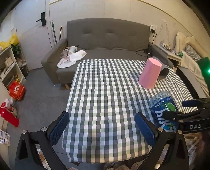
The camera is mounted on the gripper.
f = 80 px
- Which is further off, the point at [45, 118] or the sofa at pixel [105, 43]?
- the sofa at pixel [105, 43]
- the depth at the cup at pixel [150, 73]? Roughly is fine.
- 21 centimeters
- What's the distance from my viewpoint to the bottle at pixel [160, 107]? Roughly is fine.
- 15 centimeters
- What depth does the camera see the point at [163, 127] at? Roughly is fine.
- 12 centimeters
